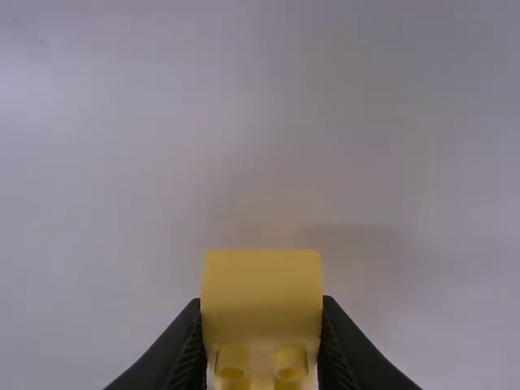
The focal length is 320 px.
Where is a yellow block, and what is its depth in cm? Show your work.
Position in the image: (262, 296)
Edges: (202, 319), (320, 319)
Apparent size = 320 - 202 = 118 px
True size: about 3.0 cm
Depth = focal length * true size / apparent size = 320 * 3.0 / 118 = 8.1 cm
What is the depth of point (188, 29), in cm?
9.5
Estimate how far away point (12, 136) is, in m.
0.113
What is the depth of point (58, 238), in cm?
12.6
